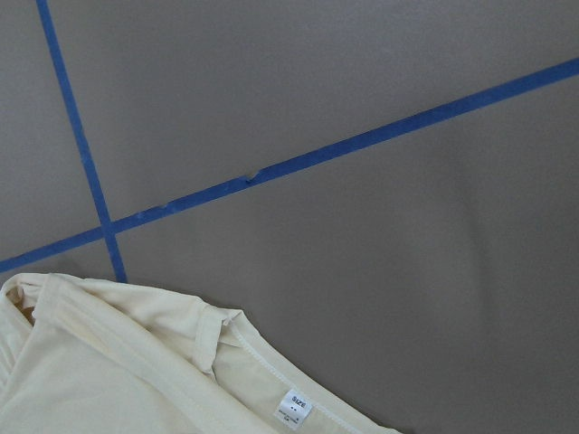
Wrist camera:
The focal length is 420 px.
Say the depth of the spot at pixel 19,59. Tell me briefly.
Depth: 14.2 inches.
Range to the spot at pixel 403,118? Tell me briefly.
Maybe 11.1 inches.
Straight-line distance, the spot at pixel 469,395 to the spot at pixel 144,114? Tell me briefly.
Roughly 12.3 inches.
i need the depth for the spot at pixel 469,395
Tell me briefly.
Looks like 10.9 inches.
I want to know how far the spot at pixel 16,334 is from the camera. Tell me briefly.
13.7 inches.
